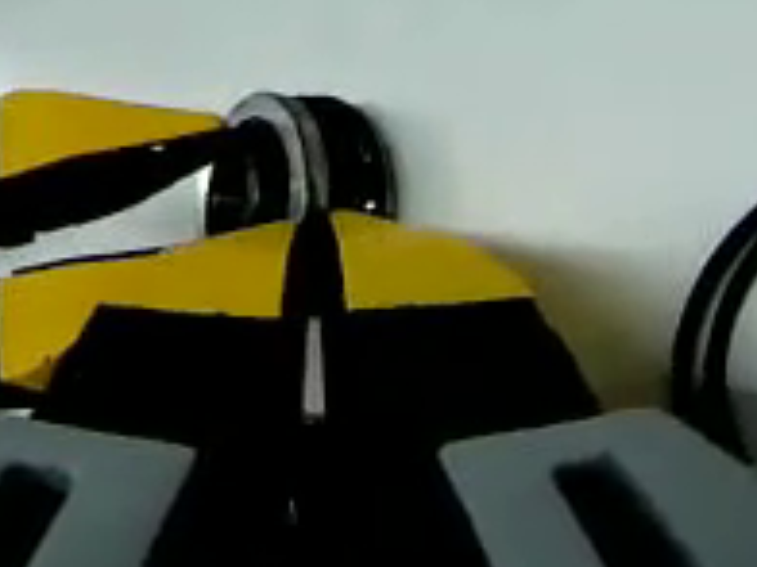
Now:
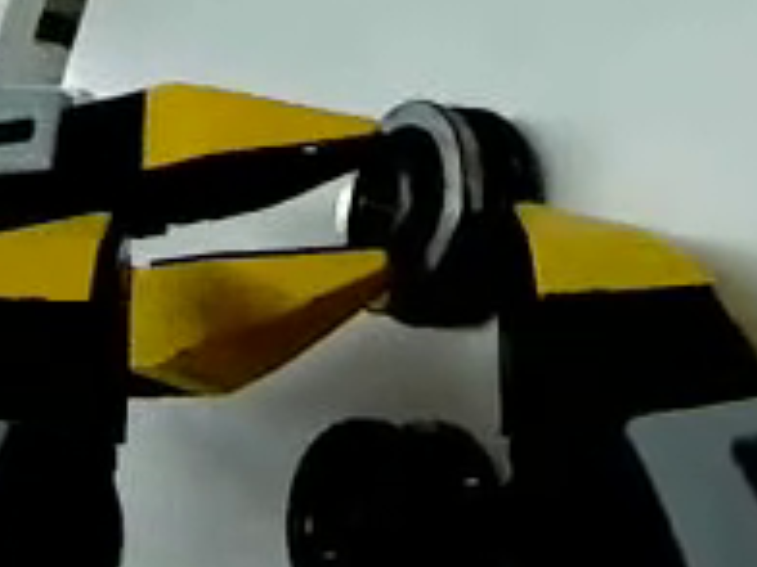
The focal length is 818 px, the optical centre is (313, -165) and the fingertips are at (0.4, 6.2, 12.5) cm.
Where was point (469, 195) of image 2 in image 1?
[313, 186]
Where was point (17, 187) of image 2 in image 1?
out of view
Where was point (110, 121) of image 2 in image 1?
out of view
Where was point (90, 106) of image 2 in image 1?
out of view
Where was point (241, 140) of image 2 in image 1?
[90, 144]
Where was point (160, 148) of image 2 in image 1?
[12, 157]
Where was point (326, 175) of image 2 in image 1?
[182, 170]
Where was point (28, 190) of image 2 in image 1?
out of view
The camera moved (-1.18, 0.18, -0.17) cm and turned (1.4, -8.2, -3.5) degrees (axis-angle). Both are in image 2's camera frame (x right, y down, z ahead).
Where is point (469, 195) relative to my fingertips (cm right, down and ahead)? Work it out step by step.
Same point in image 1: (313, 186)
Lens distortion: too large to triangulate
Depth by eye ≈ 12.6 cm
Right of the camera ≈ 2.6 cm
Down from the camera ≈ 6.1 cm
Offset = (right, down, depth) - fingertips = (2.6, 6.1, 12.6) - (0.4, 6.2, 12.5) = (2.2, -0.1, 0.1) cm
If I closed now, would that point be between the fingertips? maybe
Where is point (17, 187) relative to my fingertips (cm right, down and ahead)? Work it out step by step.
Same point in image 1: out of view, so can't triangulate
Depth by eye ≈ 15.5 cm
Right of the camera ≈ -6.3 cm
Down from the camera ≈ 7.5 cm
Offset = (right, down, depth) - fingertips = (-6.3, 7.5, 15.5) - (0.4, 6.2, 12.5) = (-6.7, 1.3, 3.0) cm
If I closed now, would that point be between the fingertips? no
